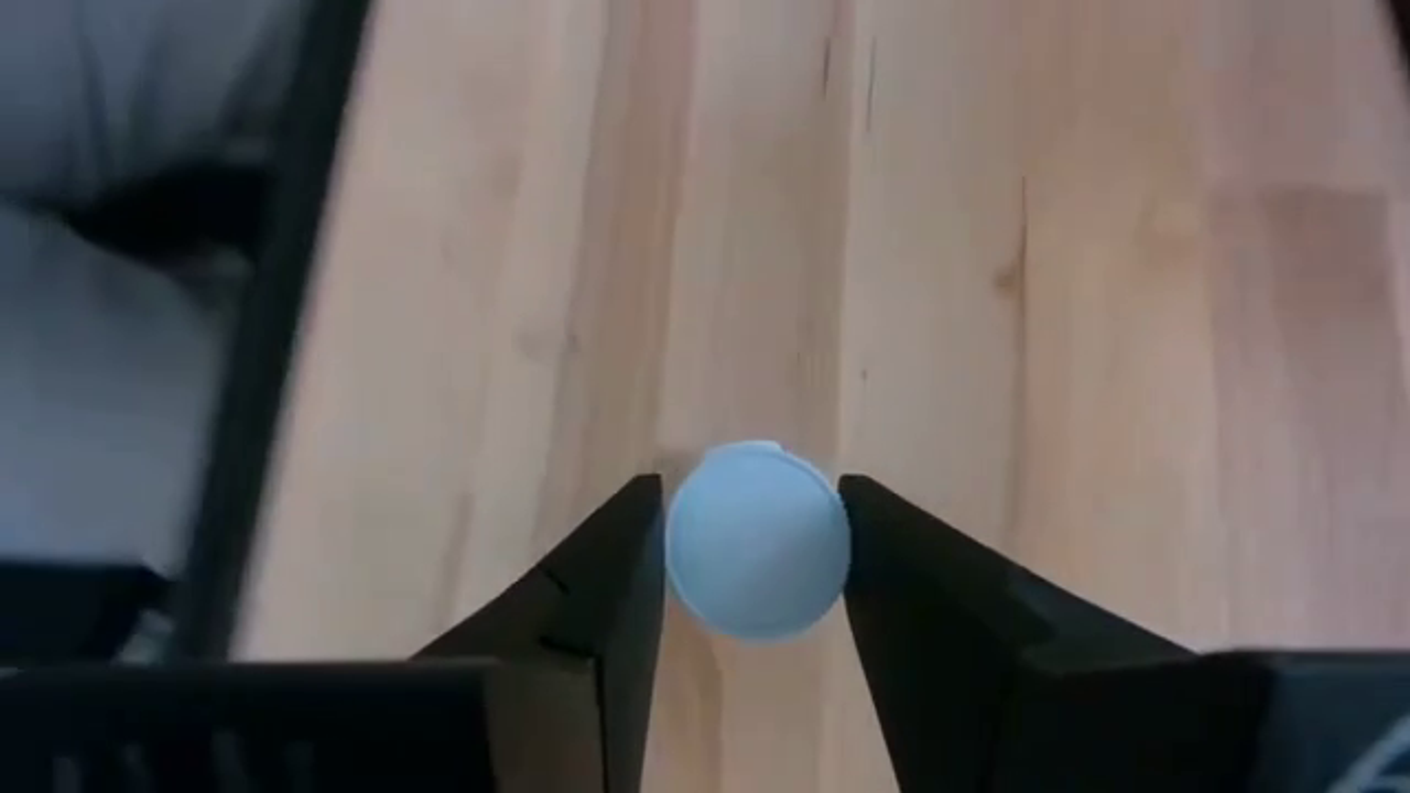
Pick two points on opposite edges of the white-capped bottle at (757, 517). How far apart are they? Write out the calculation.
Actual span: about 2.6 cm
Opposite edges: (757, 441), (757, 639)
Apparent span = 639 - 441 = 198 px
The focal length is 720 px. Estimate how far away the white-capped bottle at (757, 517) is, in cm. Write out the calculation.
Depth = focal length * actual span / apparent span = 720 * 2.6 / 198 = 9.5 cm
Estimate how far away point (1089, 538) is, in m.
0.168
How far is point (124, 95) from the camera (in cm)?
45.3
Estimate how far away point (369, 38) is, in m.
0.211
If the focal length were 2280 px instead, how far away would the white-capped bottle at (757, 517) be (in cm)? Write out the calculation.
Depth = focal length * actual span / apparent span = 2280 * 2.6 / 198 = 29.9 cm
